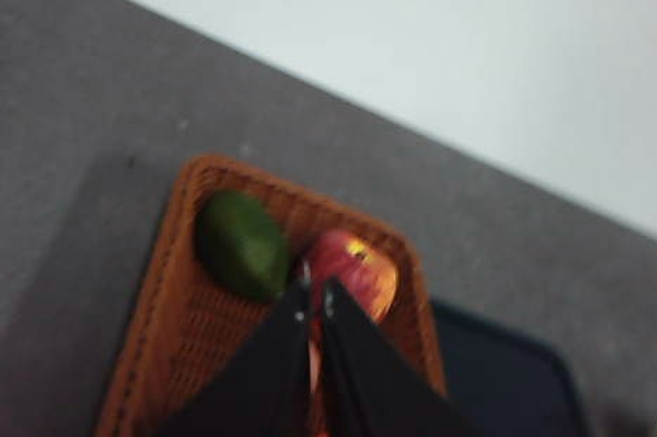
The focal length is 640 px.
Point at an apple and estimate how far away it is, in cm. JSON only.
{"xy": [339, 255], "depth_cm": 42.7}
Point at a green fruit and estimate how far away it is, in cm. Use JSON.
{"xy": [242, 245], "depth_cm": 42.5}
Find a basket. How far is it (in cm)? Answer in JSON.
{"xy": [189, 325], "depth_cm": 41.2}
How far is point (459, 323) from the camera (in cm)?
55.8
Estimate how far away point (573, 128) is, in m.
0.835
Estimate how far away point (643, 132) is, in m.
0.838
